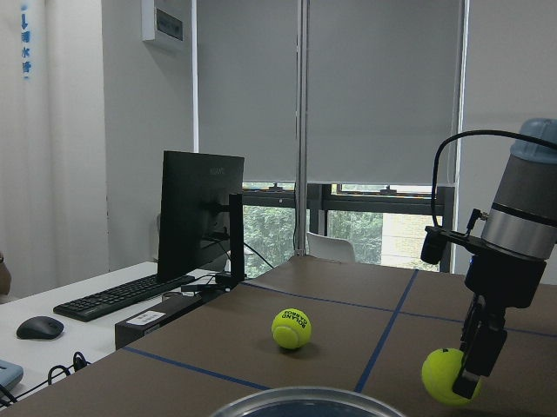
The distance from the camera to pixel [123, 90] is 222.7 centimetres.
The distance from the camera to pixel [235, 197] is 116.2 centimetres.
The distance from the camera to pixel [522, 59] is 207.8 centimetres.
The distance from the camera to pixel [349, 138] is 253.2 centimetres.
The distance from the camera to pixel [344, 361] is 65.8 centimetres.
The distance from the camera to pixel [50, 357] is 86.6 centimetres.
